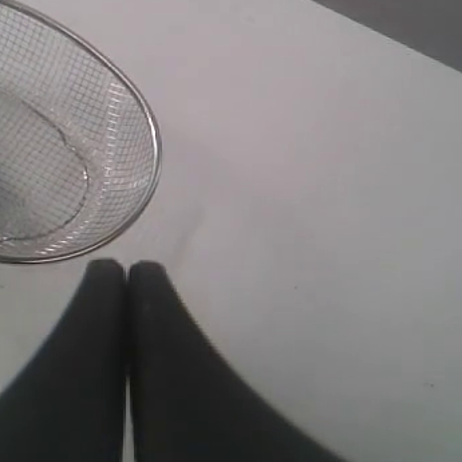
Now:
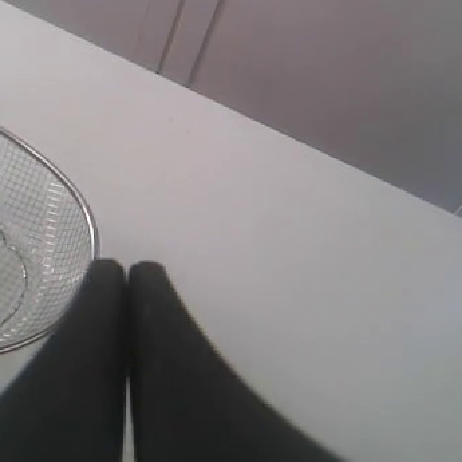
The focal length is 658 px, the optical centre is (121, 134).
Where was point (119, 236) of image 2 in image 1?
[181, 136]
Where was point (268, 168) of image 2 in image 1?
[342, 62]
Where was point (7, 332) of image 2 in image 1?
[69, 234]
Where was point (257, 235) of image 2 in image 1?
[327, 135]
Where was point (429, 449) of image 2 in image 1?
out of view
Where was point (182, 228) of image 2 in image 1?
[248, 128]
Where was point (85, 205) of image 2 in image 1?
[146, 107]
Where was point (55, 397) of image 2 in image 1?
on the gripper
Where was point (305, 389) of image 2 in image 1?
[372, 294]
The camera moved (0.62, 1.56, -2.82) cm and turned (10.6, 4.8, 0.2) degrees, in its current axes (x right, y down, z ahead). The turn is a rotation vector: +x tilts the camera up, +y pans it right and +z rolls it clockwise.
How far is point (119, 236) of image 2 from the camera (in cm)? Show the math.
In image 1: (181, 136)
Lens distortion: small
Without the rotation = (181, 136) rotated by (-10.6, -4.8, -0.2) degrees = (126, 259)
Parallax in y = 259 - 236 = 23 px
Pixels from centre = 259 - 134 = 125 px
Depth = (focal length × move down - pixels from centre × move ahead) / parallax = (658 × 1.56 - 125 × (-2.82)) / 23 = (1026.48 - (-352.5)) / 23 = 1378.98 / 23 = 60.0 cm
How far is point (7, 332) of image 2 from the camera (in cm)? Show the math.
In image 1: (69, 234)
Lens distortion: small
Without the rotation = (69, 234) rotated by (-10.6, -4.8, -0.2) degrees = (10, 366)
Parallax in y = 366 - 332 = 34 px
Pixels from centre = 366 - 134 = 232 px
Depth = (focal length × move down - pixels from centre × move ahead) / parallax = (658 × 1.56 - 232 × (-2.82)) / 34 = (1026.48 - (-654.24)) / 34 = 1680.72 / 34 = 49.4 cm
